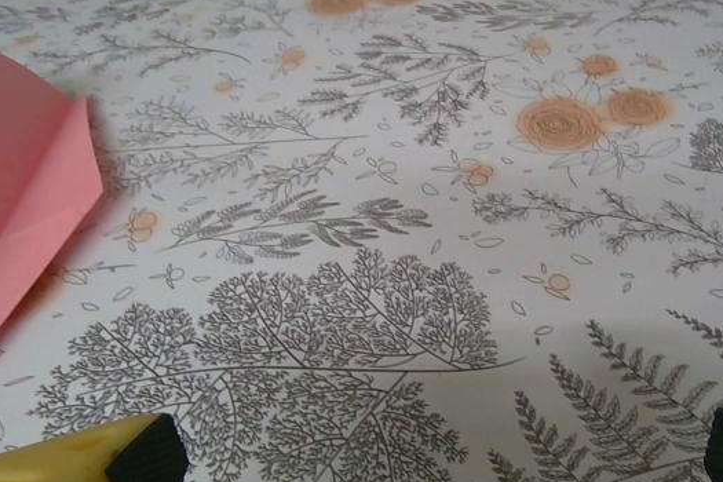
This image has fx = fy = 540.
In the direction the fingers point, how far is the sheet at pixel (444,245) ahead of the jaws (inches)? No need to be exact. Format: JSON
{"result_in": 5}
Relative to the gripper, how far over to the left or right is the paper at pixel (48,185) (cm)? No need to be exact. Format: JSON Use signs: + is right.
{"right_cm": -18}
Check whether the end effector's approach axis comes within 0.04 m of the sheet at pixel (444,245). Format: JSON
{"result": true}
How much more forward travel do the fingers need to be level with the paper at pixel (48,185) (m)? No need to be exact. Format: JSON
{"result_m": 0.16}
